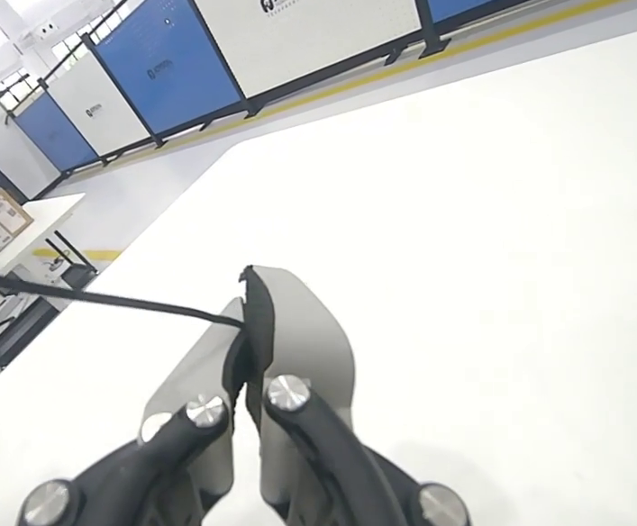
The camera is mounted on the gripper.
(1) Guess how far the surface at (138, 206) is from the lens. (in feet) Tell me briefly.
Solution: It's about 7.9 ft away.
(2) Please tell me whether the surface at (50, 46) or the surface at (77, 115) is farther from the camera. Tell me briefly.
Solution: I'd go with the surface at (50, 46).
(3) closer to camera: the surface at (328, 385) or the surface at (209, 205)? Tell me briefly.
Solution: That's the surface at (328, 385).
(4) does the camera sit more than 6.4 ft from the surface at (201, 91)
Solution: yes
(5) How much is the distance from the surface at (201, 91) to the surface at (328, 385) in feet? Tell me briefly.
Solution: 9.2 ft
